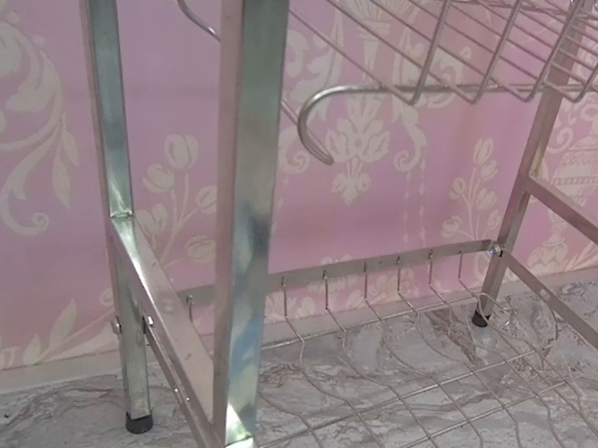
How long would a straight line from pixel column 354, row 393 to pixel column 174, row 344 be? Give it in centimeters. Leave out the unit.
23.2
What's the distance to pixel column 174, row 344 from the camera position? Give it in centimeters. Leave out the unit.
26.9
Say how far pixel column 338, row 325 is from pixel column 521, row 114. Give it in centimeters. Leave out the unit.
24.7
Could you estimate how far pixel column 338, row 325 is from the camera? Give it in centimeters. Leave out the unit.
53.7
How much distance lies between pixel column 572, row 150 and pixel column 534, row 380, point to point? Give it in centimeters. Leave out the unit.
23.7
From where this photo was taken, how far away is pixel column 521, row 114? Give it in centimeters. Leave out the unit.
54.6
